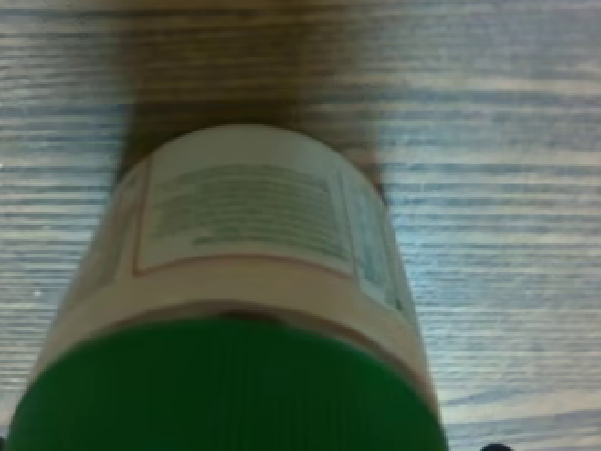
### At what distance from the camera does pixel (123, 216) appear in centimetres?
Looks like 10.2 cm.

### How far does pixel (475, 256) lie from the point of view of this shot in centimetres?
14.7 cm from the camera.

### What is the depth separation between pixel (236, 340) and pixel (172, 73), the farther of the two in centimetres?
It's 5.0 cm deeper.

